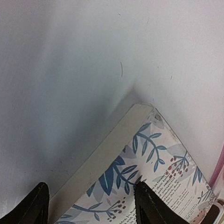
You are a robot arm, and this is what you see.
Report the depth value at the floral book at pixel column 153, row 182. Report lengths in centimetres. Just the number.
9.8

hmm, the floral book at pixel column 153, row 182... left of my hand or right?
right

